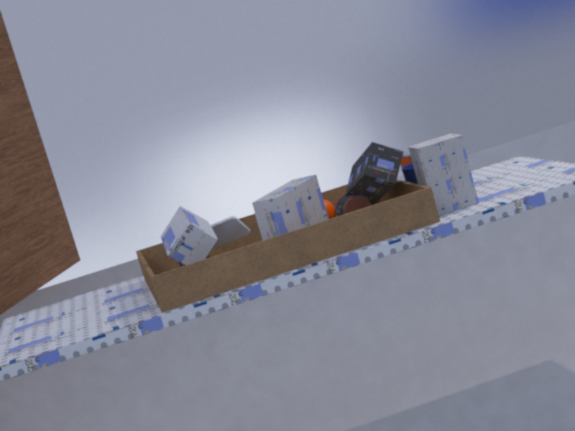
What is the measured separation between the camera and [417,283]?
436.1cm

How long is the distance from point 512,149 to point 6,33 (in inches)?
129.99

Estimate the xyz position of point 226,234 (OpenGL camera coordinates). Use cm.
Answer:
(-13.6, -4.2, -248.9)

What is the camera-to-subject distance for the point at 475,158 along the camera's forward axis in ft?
22.938

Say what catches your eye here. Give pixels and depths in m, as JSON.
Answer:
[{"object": "box", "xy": [374, 172], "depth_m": 2.374}]

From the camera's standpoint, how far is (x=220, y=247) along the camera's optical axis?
2.629 m

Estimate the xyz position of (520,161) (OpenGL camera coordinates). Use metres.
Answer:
(0.572, 0.134, -2.768)

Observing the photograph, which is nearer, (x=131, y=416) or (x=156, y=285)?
(x=156, y=285)

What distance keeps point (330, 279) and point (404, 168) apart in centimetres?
237.6

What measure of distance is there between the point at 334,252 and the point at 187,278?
0.995ft

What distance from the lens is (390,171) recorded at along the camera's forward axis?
7.809 ft

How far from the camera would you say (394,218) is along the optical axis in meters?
2.300

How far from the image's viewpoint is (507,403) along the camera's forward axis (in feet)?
9.495

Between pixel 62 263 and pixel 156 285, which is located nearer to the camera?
pixel 156 285

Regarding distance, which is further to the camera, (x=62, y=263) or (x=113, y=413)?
(x=62, y=263)

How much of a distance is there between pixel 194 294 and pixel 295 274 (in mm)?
206

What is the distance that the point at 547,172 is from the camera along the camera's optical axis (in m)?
2.518

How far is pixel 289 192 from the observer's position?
2.330 m
